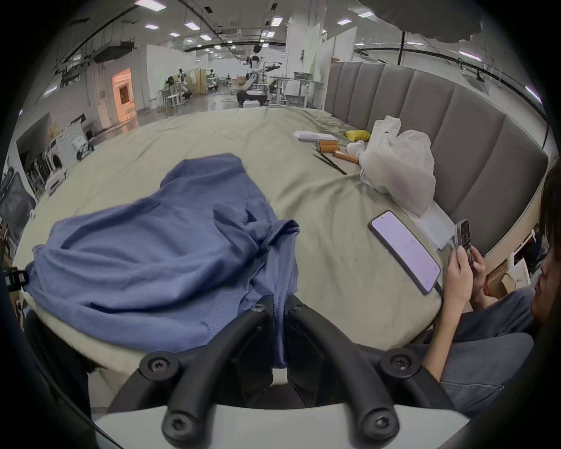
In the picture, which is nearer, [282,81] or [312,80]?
[312,80]

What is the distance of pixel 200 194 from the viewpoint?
0.24 meters

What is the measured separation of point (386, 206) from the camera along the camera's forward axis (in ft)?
1.00

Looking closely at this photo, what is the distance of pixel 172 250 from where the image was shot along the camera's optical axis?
175 millimetres

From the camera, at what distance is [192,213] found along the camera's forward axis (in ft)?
0.74

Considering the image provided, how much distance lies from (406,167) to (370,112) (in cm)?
44.6

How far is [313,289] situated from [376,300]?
0.09 meters

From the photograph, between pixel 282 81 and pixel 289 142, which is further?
pixel 282 81

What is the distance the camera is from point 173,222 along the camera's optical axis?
0.20m

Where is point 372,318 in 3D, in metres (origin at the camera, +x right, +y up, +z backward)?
(0.114, -0.116, -0.165)

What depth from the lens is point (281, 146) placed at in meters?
0.43

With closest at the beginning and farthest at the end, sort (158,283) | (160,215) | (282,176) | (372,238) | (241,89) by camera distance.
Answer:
(158,283), (160,215), (372,238), (282,176), (241,89)

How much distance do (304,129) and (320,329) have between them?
24.99 inches

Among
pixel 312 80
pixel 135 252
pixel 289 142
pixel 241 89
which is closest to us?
pixel 135 252

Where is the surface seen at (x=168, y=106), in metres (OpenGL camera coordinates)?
(-3.607, 3.801, -3.636)

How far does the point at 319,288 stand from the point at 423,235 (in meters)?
0.26

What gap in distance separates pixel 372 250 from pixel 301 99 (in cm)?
501.9

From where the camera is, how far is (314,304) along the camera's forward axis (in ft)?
0.58

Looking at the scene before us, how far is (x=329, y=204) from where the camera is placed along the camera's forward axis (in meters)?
0.29

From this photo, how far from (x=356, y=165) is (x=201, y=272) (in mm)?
446

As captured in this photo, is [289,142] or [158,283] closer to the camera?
[158,283]

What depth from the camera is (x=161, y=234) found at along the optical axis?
0.18 meters

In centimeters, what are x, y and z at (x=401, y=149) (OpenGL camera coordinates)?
(25.4, 15.8, -26.5)
